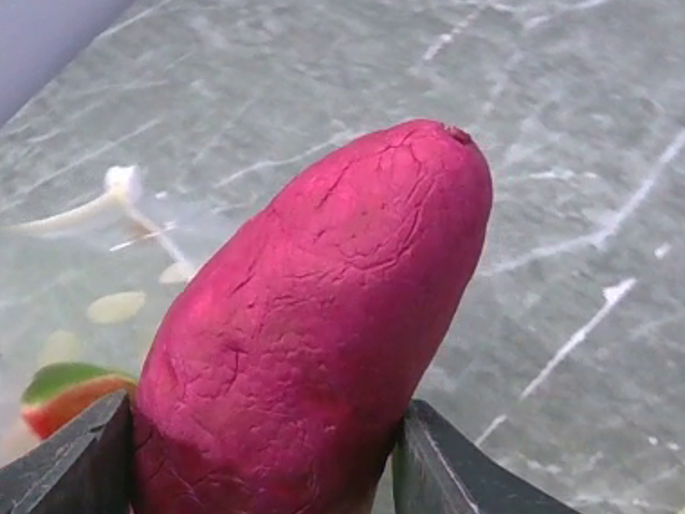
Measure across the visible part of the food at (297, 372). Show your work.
Real size: about 4.4 cm
Edges: (166, 317), (400, 416)
Apparent size = sqrt((400 - 166)^2 + (416 - 317)^2) = 254 px
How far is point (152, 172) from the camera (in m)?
0.626
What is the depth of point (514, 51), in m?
0.561
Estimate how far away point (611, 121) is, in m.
0.515
